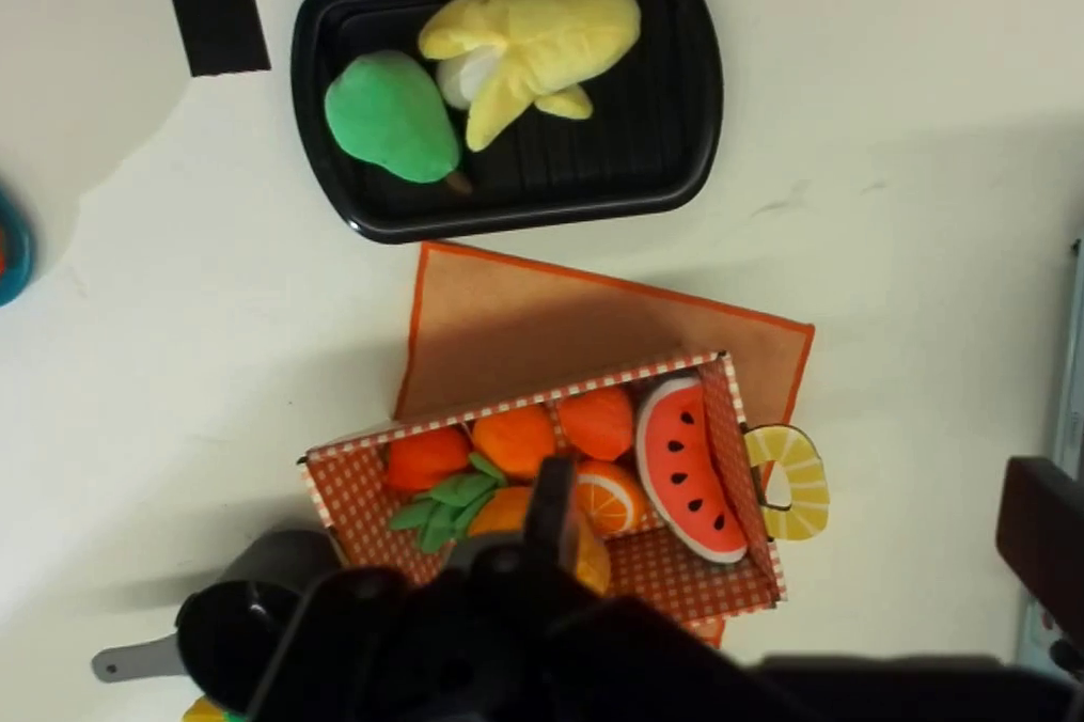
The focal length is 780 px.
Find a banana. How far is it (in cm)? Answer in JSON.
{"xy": [574, 45], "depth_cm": 44.0}
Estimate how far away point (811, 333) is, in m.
0.555
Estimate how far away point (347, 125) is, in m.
0.456
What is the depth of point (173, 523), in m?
0.597
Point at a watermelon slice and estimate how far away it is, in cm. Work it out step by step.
Position in the image: (687, 469)
Edges: (644, 487), (712, 468)
Apparent size = √((712 − 644)² + (487 − 468)²) = 71 px
Actual size ≈ 4.6 cm
Distance = focal length × actual size / apparent size = 780 × 4.6 / 71 = 50.5 cm
